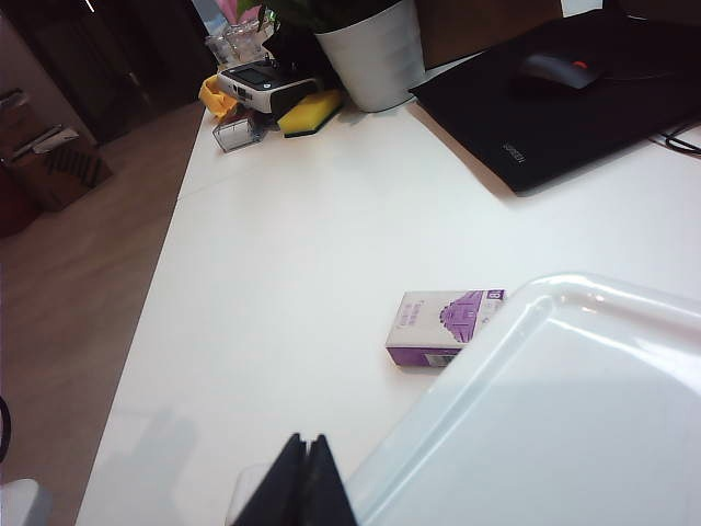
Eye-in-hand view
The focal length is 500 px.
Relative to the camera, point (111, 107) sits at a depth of 483.2 centimetres.
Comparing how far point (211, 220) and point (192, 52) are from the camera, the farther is point (192, 52).
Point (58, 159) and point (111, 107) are 139.2 centimetres apart.
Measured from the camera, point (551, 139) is 47.8 centimetres away.
